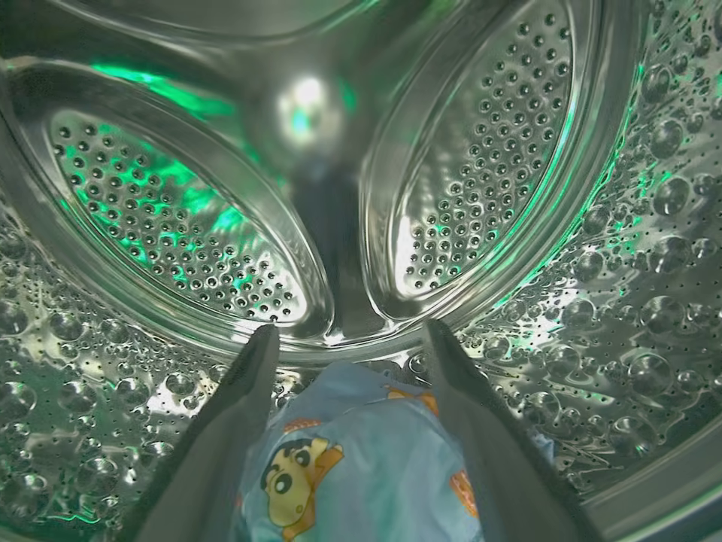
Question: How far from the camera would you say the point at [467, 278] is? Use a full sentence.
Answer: The point at [467, 278] sits 36.5 cm from the camera.

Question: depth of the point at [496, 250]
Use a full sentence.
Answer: The camera sees the point at [496, 250] at a depth of 34.8 cm.

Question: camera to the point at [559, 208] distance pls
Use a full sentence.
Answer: The distance from the camera to the point at [559, 208] comes out to 31.5 cm.

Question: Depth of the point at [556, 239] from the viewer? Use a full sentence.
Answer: Looking through the camera, the point at [556, 239] is about 31.5 cm away.

